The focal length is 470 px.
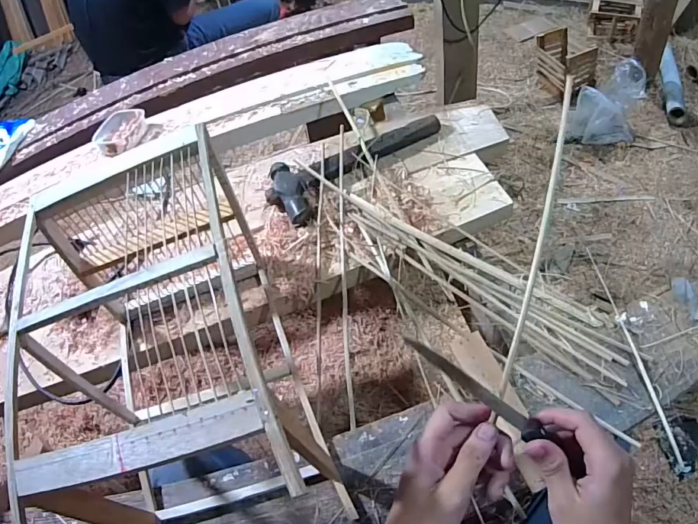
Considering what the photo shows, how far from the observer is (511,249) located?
118.1cm

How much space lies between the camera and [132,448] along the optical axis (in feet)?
0.84

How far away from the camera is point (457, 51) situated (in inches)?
46.23

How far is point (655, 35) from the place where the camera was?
1266mm

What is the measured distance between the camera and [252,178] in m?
0.68

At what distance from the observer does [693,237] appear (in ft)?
3.64

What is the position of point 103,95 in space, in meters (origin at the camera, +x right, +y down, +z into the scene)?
(-0.556, -0.343, 0.888)

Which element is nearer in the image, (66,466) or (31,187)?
(66,466)

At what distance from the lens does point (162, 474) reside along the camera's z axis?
49.5 centimetres

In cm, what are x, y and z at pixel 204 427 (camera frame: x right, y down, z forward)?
(-8.9, 10.0, 26.3)

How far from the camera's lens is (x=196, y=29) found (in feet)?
4.60

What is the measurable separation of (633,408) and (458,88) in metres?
1.06

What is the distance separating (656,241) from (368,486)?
1.14 meters

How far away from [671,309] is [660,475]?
23.54 inches

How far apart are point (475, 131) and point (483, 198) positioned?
0.446ft

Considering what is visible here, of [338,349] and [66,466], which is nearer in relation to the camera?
[66,466]

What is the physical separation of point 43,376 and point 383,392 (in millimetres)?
631

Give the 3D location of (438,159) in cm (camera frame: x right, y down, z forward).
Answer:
(13.1, -15.0, 66.9)

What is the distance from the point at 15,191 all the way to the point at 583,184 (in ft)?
4.92

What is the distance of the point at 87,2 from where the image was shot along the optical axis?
1163 mm
